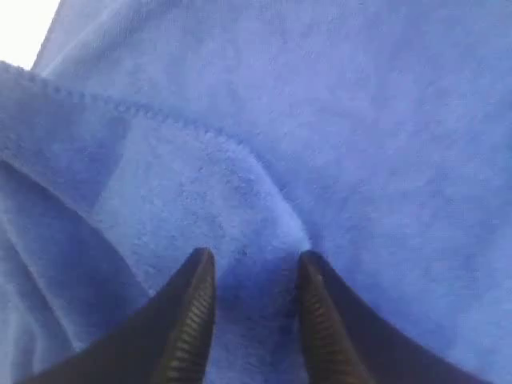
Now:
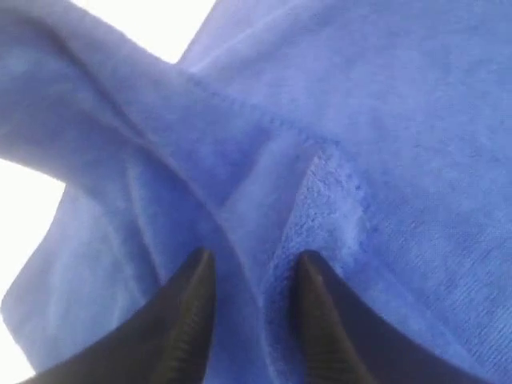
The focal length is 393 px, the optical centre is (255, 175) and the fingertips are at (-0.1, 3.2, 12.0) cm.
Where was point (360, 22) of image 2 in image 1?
[205, 10]
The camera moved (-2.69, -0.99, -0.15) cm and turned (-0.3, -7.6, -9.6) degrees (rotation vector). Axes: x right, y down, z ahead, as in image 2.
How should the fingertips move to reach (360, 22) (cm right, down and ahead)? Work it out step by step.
In image 1: (205, 10)
Lens distortion: small
Without the rotation = (205, 10) rotated by (0.3, 7.6, 9.6) degrees = (285, 6)
Shift in x = 285 - 360 = -75 px
Pixels from centre = 285 - 255 = 30 px
Depth = (focal length · move right - pixels from centre · move ahead) / shift = (393 · (-2.69) - 30 · (-0.15)) / (-75) = (-1057.17 - (-4.5)) / (-75) = -1052.67 / (-75) = 14.0 cm
Right of the camera = (x - centre x) · depth / focal length = (360 - 255) · 14.0 / 393 = 3.7 cm
Down from the camera = (y - centre y) · depth / focal length = (22 - 175) · 14.0 / 393 = -5.5 cm
From the fingertips = (right, down, depth) - fingertips = (3.7, -5.5, 14.0) - (-0.1, 3.2, 12.0) = (3.8, -8.7, 2.0) cm
Between the fingers? no
